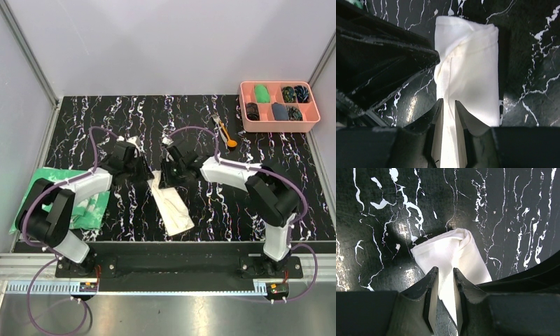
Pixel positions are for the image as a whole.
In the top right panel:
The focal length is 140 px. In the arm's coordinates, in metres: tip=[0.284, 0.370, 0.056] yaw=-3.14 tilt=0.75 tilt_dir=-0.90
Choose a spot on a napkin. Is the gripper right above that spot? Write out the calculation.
Napkin: pixel (476, 70)
Where the gripper would land: (455, 97)
Offset right in the picture: about 0.022 m
Offset up in the picture: about 0.034 m
Picture right, in the arm's axes = (cos(yaw), sin(yaw)) = (cos(-3.14), sin(-3.14)) = (-1.000, -0.002)
Picture up, in the arm's axes = (-sin(yaw), cos(yaw)) = (0.002, -1.000)
Move = offset right * picture right + offset up * picture up = 0.022 * (-1.000, -0.002) + 0.034 * (0.002, -1.000) = (-0.022, -0.034) m
New position = tip + move = (0.284, 0.370) + (-0.022, -0.034) = (0.262, 0.336) m
Distance to move = sqrt((-0.022)^2 + (-0.034)^2) = 0.040 m
Lined up (within 0.02 m)? 0.040 >= 0.02, so no
